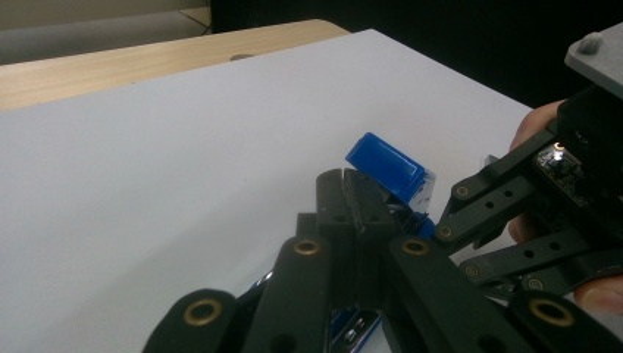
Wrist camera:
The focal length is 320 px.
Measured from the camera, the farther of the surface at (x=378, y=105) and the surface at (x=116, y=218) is the surface at (x=378, y=105).
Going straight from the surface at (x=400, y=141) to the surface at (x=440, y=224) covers 16.7 centimetres.
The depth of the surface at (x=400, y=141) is 29.8 centimetres.
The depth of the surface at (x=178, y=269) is 16.0 centimetres.
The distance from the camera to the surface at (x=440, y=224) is 14.2 centimetres.
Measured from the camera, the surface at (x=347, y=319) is 14.4 centimetres away.
